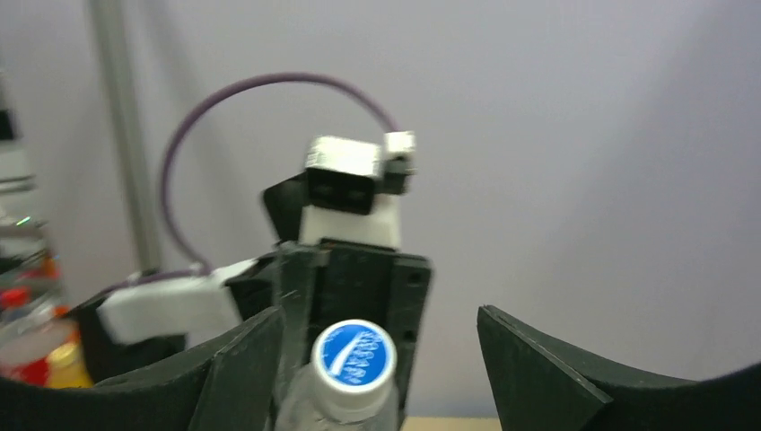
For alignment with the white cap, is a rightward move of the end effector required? no
